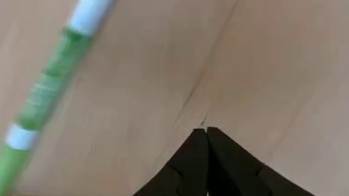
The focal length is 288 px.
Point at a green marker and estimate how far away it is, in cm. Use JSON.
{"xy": [49, 82], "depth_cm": 12.1}
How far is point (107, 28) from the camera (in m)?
0.11
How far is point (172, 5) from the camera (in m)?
0.11
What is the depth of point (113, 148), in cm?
13.0
